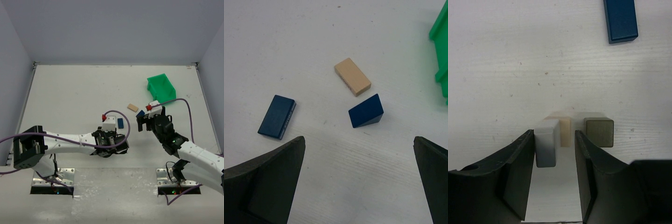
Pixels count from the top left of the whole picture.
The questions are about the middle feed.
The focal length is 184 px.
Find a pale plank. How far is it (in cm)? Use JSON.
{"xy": [352, 76], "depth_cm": 27.9}
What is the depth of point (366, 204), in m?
0.232
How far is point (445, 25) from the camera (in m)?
0.284
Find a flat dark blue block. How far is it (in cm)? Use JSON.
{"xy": [277, 117], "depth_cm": 24.9}
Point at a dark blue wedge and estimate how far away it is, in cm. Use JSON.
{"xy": [366, 111], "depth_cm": 25.1}
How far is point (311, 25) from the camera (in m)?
0.322
